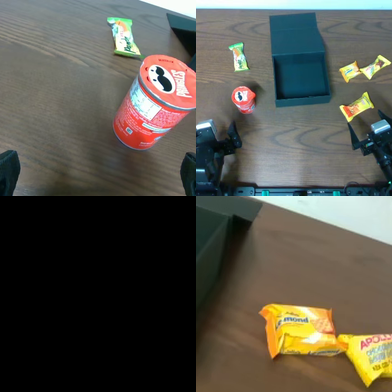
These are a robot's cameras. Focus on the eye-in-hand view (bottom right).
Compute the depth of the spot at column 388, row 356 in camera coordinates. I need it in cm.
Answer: 35.8
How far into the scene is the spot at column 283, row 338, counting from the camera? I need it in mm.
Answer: 338
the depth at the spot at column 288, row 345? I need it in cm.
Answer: 34.1
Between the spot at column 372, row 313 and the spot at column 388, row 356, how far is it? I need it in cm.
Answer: 10.0
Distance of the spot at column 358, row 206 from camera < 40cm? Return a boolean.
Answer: false
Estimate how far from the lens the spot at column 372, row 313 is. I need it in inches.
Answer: 17.8
